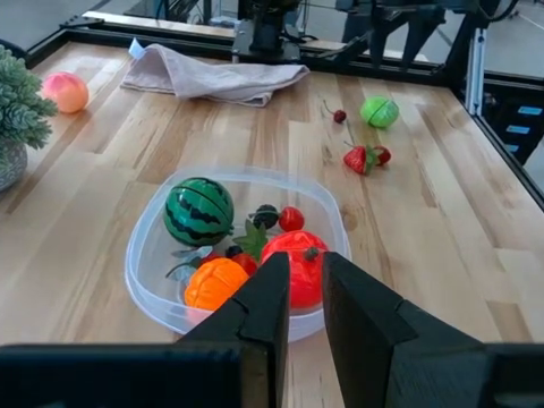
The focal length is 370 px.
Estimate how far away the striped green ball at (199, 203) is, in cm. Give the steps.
True size ≈ 6.0 cm
Edges: (199, 178), (199, 246)
Size in pixels = 246 − 178 = 68 px
Depth = focal length × true size / size in pixels = 370 × 6.0 / 68 = 32.6 cm
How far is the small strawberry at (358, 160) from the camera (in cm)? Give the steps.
True size ≈ 3.6 cm
Edges: (352, 169), (369, 148)
Size in pixels = √((369 − 352)² + (169 − 148)²) = 27 px
Depth = focal length × true size / size in pixels = 370 × 3.6 / 27 = 49.3 cm
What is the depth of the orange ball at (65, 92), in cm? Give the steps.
True size ≈ 5.2 cm
Edges: (65, 73), (65, 112)
Size in pixels = 112 − 73 = 39 px
Depth = focal length × true size / size in pixels = 370 × 5.2 / 39 = 49.3 cm
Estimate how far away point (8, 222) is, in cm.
34.4
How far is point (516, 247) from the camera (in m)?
0.395
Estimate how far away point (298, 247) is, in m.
0.273
